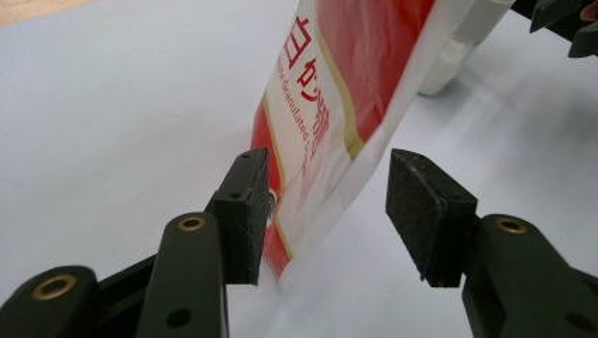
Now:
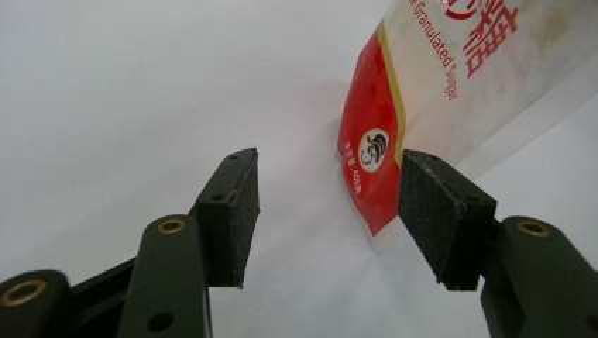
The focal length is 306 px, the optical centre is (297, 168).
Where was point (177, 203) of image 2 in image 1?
hidden
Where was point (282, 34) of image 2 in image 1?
[197, 88]
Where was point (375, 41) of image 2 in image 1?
[260, 109]
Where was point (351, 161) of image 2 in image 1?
hidden
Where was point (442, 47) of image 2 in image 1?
[301, 122]
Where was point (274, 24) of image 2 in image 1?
[189, 78]
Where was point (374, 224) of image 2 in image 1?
[275, 273]
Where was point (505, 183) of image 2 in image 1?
hidden
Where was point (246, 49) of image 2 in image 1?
[160, 108]
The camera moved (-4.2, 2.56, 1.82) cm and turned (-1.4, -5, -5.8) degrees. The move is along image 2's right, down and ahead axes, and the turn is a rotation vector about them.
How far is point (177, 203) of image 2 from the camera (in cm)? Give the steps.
Match in image 1: hidden, so can't triangulate
Estimated depth ≈ 15.6 cm
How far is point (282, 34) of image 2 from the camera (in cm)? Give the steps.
Match in image 1: (197, 88)
Lens distortion: small
With the camera's turn undone = (197, 88) rotated by (1.4, 5, 5.8) degrees = (234, 74)
Parallax in x = 234 - 282 = -48 px
Pixels from centre = 234 - 297 = -63 px
Depth = (focal length · move right - pixels from centre · move ahead) / parallax = (306 · (-4.2) - (-63) · 1.82) / (-48) = (-1285.2 - (-114.66)) / (-48) = -1170.54 / (-48) = 24.4 cm
